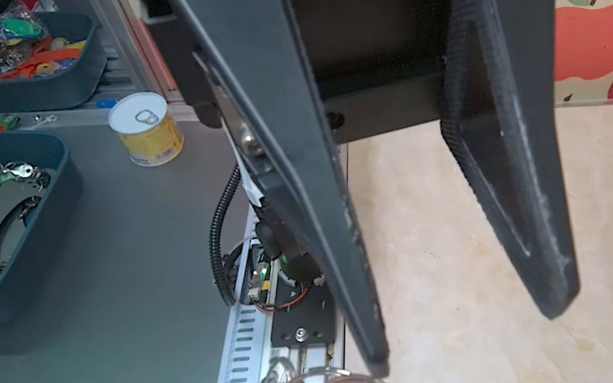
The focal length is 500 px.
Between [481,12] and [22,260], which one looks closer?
[481,12]

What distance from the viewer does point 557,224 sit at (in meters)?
0.084

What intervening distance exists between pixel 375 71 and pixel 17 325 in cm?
64.1

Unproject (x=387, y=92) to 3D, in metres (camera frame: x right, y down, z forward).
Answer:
(0.024, -0.026, 0.141)

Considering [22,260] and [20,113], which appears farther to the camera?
[20,113]

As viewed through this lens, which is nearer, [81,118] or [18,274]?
[18,274]

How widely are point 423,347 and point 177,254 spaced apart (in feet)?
1.079

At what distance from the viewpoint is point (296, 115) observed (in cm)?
9.4

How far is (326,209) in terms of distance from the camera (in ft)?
0.294

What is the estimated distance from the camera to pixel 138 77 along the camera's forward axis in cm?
85.3

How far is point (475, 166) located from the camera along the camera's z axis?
12.9 centimetres

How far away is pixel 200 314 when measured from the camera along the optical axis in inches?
24.46

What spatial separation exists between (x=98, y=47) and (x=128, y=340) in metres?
0.506

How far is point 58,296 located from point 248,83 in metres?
0.651

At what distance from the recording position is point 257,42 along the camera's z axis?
98 millimetres

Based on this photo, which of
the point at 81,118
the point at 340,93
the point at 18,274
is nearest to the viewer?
the point at 340,93

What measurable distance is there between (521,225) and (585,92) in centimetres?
81.3

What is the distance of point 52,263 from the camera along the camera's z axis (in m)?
0.699

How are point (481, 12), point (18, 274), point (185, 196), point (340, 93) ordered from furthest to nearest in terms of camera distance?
1. point (185, 196)
2. point (18, 274)
3. point (340, 93)
4. point (481, 12)

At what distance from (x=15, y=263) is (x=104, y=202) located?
0.472 feet

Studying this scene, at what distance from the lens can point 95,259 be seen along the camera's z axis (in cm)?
70.0

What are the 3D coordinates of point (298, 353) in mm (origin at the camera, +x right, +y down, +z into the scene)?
(-4, 168, 564)

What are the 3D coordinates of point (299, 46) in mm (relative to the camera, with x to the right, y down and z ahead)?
(0, -25, 97)
